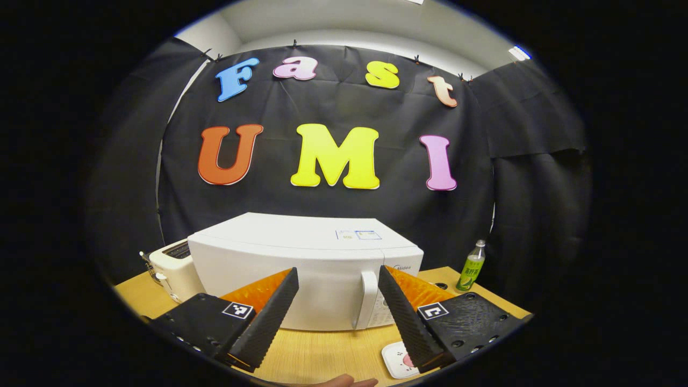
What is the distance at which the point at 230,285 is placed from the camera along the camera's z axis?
201mm

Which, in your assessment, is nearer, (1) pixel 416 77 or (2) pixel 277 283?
(2) pixel 277 283

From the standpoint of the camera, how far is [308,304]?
219mm

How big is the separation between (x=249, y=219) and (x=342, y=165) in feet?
1.33

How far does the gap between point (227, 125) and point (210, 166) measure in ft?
0.72

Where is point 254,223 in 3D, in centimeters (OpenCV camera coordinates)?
(-20.9, 7.6, 37.3)

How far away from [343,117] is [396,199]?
1.468ft

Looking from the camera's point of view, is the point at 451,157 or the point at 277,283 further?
the point at 451,157

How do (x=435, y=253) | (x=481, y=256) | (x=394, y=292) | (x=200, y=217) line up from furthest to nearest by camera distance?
(x=435, y=253) → (x=200, y=217) → (x=481, y=256) → (x=394, y=292)

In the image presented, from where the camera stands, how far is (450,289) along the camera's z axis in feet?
1.28

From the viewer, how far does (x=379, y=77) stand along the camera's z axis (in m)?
0.68

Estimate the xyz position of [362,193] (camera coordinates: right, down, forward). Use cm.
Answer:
(8.3, -1.0, 66.0)

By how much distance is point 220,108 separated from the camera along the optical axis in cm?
55.8

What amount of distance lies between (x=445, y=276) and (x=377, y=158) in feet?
1.95

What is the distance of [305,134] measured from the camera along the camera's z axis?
63.5 centimetres

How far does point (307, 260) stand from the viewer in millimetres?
216

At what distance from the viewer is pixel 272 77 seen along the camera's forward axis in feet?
1.98
